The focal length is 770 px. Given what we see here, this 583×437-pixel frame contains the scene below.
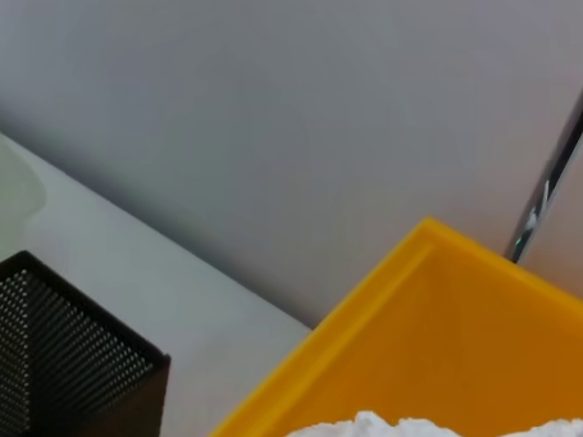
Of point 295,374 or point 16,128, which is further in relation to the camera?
point 16,128

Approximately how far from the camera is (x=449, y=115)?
12.87 inches

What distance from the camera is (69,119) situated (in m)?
0.48

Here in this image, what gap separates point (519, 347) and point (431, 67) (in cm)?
12.1

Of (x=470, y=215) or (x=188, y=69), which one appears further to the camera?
(x=188, y=69)

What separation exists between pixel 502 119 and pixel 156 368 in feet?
0.55

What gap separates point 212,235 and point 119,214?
61 millimetres

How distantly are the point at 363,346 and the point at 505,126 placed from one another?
0.11 meters

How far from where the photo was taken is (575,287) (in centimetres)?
33.0

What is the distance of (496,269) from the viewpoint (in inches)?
12.01

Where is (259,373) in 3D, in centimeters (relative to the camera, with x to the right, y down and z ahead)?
(-1.6, 7.9, 39.8)

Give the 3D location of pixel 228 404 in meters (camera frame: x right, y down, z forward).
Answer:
(-0.030, 0.091, 0.379)

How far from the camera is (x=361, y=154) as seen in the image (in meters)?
0.36

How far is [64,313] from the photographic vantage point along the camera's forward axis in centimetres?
27.5

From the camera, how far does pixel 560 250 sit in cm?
32.7

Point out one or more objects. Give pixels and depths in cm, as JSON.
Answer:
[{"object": "trash can", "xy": [414, 324], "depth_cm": 32.4}]

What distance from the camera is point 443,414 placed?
0.35m

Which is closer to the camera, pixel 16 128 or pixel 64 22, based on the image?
pixel 64 22
